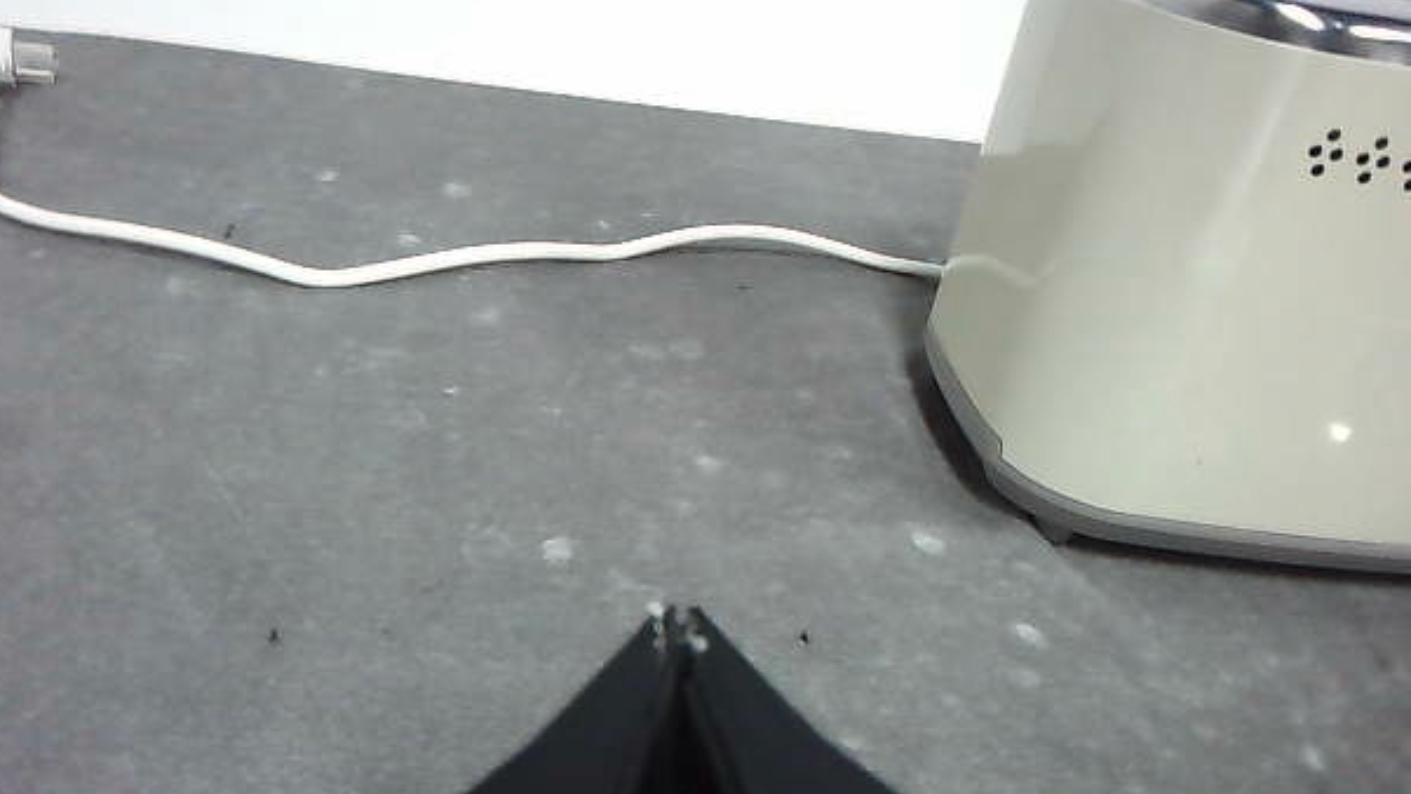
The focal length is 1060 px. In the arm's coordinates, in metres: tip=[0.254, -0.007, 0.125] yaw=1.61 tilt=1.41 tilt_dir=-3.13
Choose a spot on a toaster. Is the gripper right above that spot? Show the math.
Toaster: at (1168, 334)
Where the gripper would land: below the image
Gap right in the image: about 0.149 m
Gap up in the image: about 0.185 m
Image right, in the arm's axes = (cos(yaw), sin(yaw)) = (cos(1.61), sin(1.61)) = (-0.039, 0.999)
Image up, in the arm's axes = (-sin(yaw), cos(yaw)) = (-0.999, -0.039)
Move = gap right * image right + gap up * image up = 0.149 * (-0.039, 0.999) + 0.185 * (-0.999, -0.039) = (-0.191, 0.142) m
Target = tip + move = (0.254, -0.007) + (-0.191, 0.142) = (0.063, 0.135) m
Length of the move = sqrt((-0.191)^2 + 0.142^2) = 0.238 m
Lined up (within 0.02 m)? 0.238 >= 0.02, so no
